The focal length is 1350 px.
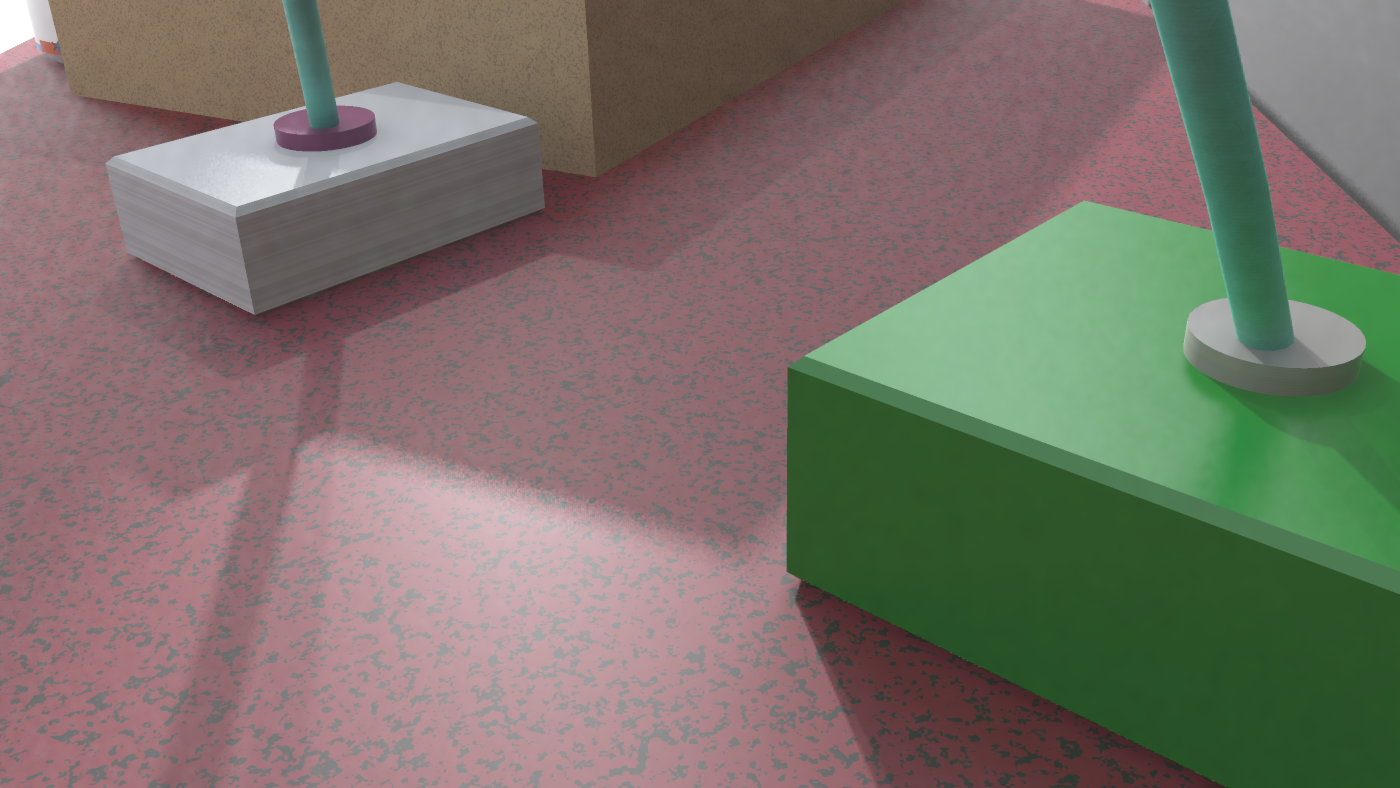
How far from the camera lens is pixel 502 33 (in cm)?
45.2

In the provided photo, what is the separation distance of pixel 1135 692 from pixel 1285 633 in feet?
0.093

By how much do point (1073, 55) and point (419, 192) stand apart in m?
0.324

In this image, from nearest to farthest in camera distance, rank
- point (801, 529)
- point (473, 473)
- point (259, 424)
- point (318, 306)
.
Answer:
point (801, 529), point (473, 473), point (259, 424), point (318, 306)

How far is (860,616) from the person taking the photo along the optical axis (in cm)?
24.3

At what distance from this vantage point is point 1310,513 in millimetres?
185

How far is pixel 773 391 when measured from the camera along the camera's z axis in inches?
12.58

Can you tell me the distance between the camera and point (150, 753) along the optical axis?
0.216 m

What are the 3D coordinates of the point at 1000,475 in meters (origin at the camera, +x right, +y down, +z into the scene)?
(0.046, 0.013, 0.209)

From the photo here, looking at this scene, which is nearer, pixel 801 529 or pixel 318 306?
pixel 801 529

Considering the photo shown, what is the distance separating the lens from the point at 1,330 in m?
0.361

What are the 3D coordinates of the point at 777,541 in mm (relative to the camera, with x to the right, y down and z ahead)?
(15, 29, 265)

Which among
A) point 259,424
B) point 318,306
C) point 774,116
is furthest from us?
point 774,116

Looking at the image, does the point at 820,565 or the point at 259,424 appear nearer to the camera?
the point at 820,565

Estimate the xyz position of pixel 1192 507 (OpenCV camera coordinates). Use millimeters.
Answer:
(69, 16, 189)

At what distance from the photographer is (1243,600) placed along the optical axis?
18.8cm

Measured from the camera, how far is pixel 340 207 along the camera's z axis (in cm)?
37.1

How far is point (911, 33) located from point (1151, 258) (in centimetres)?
38.8

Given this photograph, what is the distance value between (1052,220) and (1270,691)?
0.123 metres

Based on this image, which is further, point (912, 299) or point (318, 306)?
point (318, 306)

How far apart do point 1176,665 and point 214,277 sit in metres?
0.274

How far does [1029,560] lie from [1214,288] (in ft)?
0.247

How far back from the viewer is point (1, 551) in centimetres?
26.8
